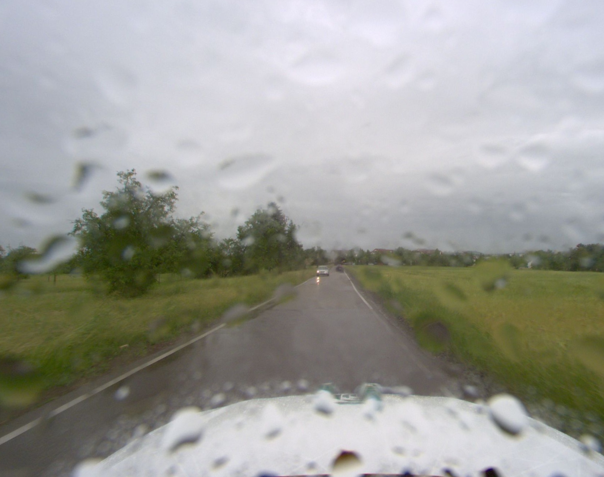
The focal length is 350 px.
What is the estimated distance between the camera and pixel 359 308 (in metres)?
12.2

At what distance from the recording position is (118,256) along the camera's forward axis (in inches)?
603

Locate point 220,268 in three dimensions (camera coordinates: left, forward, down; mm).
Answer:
(13114, 59816, 5081)

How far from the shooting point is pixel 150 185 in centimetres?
1630

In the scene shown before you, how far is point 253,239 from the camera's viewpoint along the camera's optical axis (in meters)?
47.9

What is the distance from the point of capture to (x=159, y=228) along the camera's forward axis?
60.6 feet

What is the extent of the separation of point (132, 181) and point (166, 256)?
10.5 feet

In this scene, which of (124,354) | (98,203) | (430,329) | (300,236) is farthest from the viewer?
(300,236)

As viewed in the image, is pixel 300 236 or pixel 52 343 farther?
pixel 300 236

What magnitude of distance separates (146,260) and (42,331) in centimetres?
759

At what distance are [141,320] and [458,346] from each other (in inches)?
250

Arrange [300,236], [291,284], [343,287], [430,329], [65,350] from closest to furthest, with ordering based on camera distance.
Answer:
[65,350], [430,329], [343,287], [291,284], [300,236]

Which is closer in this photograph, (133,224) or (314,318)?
(314,318)

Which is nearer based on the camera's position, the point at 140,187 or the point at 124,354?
the point at 124,354

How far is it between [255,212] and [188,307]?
41.1 m

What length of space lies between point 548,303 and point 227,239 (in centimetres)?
4931

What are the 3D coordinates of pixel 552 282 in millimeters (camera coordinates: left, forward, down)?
(-15093, 19292, 2580)

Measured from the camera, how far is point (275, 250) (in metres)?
45.4

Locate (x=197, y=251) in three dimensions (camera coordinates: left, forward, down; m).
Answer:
(4.44, 15.93, 0.62)

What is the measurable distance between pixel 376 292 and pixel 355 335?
10957 mm

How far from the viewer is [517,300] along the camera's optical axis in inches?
405

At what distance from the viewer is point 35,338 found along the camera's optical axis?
612cm

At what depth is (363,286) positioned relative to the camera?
23.6 m
